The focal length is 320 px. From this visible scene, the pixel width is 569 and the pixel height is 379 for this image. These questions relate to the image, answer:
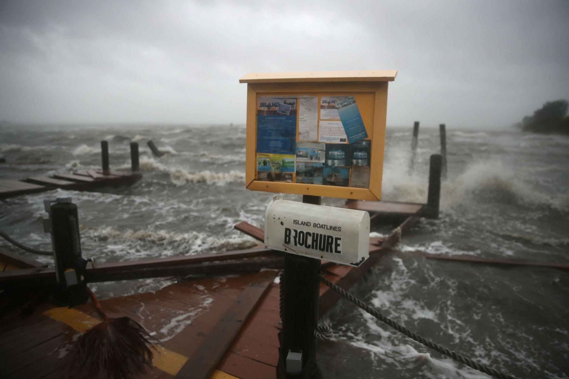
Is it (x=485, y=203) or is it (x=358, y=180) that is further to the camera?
(x=485, y=203)

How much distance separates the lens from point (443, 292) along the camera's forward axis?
477 centimetres

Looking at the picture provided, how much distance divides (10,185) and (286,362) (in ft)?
40.8

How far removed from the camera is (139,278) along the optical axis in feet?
12.0

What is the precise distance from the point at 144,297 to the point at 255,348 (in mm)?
1631

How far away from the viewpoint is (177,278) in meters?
4.23

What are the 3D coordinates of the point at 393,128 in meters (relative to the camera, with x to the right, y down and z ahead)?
(23.29, -13.06, 69.12)

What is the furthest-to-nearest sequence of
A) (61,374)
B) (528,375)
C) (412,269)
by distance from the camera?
(412,269) > (528,375) > (61,374)

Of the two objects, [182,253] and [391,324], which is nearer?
[391,324]

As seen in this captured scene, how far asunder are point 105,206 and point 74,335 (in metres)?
7.72

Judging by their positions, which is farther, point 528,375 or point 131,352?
point 528,375

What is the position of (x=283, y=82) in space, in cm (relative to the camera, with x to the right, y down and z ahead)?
(0, -58, 174)

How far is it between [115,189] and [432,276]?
38.0 ft

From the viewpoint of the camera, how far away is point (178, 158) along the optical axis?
2266 centimetres

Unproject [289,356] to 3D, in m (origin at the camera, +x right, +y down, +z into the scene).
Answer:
(0.03, 0.97, 1.87)

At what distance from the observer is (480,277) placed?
525 centimetres

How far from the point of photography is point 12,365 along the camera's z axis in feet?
7.90

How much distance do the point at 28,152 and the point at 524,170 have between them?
1367 inches

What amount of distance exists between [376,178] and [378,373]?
218cm

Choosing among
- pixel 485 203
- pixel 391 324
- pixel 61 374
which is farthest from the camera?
pixel 485 203

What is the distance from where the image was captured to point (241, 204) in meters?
10.6

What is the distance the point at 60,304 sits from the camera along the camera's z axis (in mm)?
3166

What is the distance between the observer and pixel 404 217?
8.18 meters
